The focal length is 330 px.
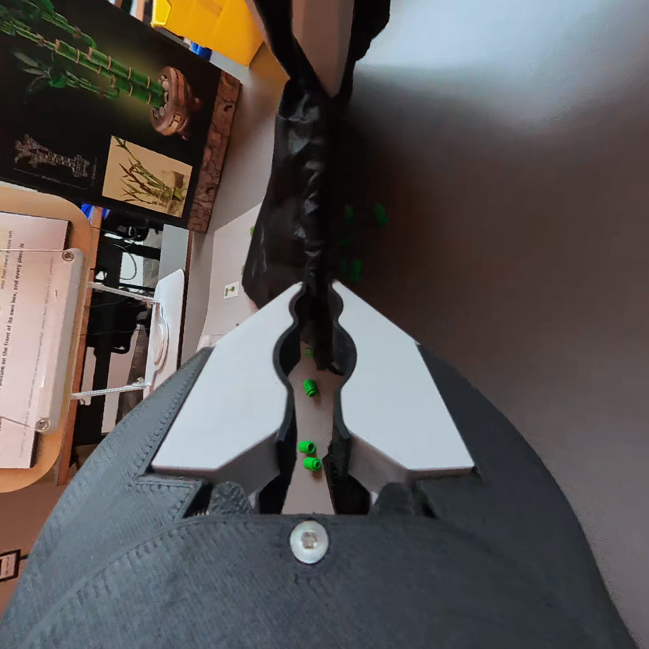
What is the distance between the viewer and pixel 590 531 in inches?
4.52

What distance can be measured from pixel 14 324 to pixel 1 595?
7.21 metres

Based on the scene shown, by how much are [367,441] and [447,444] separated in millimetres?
17

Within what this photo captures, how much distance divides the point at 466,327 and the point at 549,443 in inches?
2.16

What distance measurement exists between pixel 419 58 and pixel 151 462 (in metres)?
0.24

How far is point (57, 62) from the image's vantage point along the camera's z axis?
0.30 meters

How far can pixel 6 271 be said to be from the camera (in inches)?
14.36

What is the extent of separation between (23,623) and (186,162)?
1.417 feet

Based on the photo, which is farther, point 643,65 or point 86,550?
point 643,65

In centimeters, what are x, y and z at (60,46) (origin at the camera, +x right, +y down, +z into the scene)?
(-24.7, -26.1, 29.4)

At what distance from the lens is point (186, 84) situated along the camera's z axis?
1.174 feet

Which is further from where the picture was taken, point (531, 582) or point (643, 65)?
point (643, 65)

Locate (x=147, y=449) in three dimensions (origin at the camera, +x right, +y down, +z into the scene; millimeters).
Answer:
(-37, 26, 68)

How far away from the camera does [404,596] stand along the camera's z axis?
0.05 meters

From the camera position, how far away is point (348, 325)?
0.10 metres

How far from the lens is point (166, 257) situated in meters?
0.57

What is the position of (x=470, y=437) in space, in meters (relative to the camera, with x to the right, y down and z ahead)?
(0.031, 0.024, 0.071)

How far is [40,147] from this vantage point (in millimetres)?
312

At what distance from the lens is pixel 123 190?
0.36 meters

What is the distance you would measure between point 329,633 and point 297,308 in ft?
0.29
